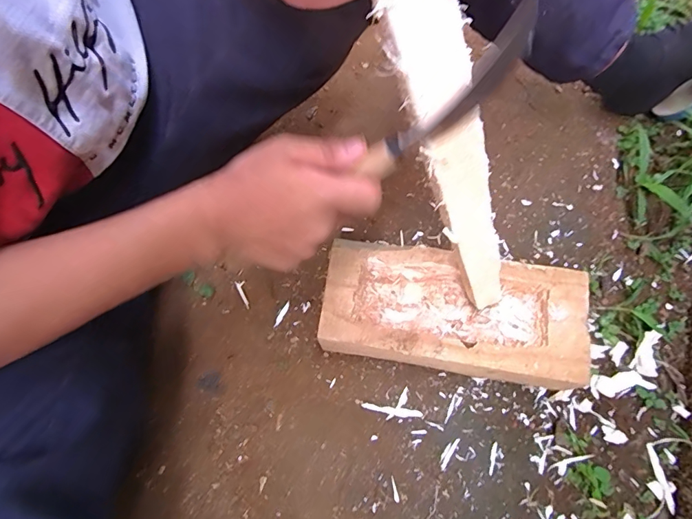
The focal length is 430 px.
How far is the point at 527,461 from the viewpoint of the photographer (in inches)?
17.20

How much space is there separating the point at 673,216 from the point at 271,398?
0.508 metres

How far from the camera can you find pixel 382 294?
46.1cm

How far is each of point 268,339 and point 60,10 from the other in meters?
0.346

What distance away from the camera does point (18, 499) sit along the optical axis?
254 millimetres

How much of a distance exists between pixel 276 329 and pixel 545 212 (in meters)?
0.357

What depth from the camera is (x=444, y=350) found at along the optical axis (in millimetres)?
415

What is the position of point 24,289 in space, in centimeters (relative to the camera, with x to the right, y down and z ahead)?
(-19.0, 1.8, 25.4)

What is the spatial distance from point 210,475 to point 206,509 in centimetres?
3.0

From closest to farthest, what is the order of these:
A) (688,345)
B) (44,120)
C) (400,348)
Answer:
(44,120), (400,348), (688,345)

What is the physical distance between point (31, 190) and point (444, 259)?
1.154ft

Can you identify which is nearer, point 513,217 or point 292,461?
point 292,461

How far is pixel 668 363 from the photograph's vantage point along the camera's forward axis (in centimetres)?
46.0

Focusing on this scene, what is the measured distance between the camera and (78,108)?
25.3 cm

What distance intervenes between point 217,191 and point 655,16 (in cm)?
77.6

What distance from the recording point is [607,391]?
1.489 ft

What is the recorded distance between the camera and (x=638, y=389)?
0.451 metres

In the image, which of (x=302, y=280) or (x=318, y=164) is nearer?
(x=318, y=164)

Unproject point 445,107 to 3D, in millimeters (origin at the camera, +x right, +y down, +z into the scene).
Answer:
(69, -106, 301)

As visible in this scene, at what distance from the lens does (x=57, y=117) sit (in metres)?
0.245

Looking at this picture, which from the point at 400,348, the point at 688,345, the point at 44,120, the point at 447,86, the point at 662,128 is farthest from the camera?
the point at 662,128

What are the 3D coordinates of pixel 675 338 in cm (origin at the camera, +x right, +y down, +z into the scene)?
(35.7, 8.5, 46.7)

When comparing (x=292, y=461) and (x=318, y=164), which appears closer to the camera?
(x=318, y=164)
